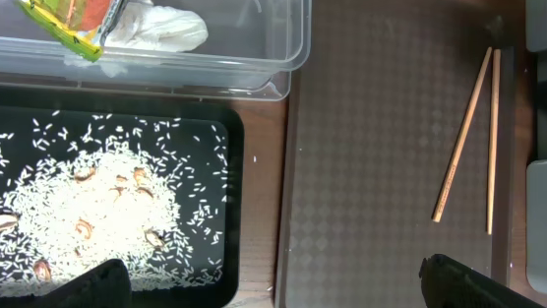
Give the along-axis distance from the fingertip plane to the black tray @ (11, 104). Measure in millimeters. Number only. 205
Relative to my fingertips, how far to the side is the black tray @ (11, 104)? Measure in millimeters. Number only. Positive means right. -234
